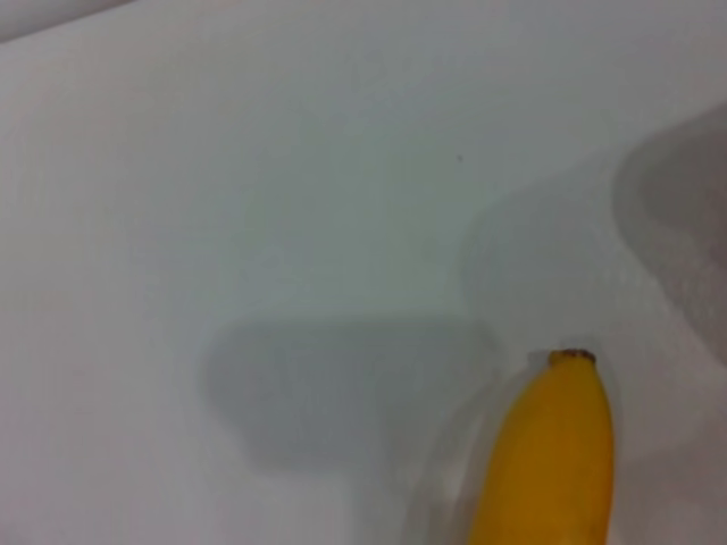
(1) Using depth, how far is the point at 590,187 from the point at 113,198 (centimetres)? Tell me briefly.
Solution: Measured point to point, the point at 590,187 and the point at 113,198 are 19.0 centimeters apart.
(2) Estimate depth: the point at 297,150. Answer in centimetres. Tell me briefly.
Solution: The point at 297,150 sits 28.6 centimeters from the camera.
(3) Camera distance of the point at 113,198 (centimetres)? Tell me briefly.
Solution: From where the picture was taken, the point at 113,198 is about 28.0 centimeters away.
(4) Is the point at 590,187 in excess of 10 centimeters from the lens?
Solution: Yes.
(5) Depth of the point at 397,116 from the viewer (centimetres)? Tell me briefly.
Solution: The range from the camera to the point at 397,116 is 29.1 centimeters.
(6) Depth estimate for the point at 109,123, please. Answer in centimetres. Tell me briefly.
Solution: The estimated depth of the point at 109,123 from the camera is 29.6 centimeters.
